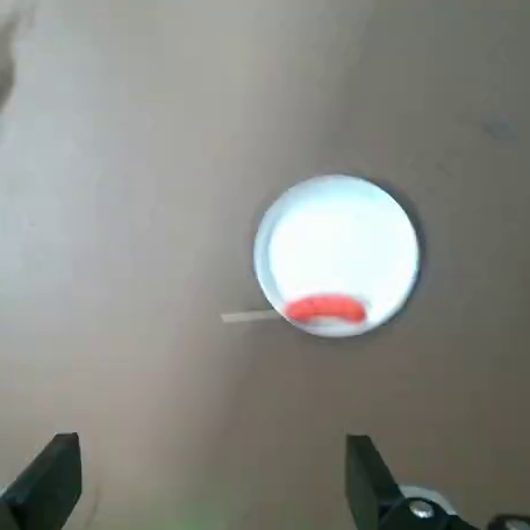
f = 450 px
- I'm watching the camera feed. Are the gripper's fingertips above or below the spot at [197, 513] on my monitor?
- above
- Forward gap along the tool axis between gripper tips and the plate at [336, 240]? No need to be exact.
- 39 cm
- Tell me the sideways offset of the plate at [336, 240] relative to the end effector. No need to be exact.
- 12 cm to the right
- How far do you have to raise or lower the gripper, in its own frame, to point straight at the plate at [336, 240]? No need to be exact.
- 6 cm up
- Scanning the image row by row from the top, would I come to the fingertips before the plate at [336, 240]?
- no
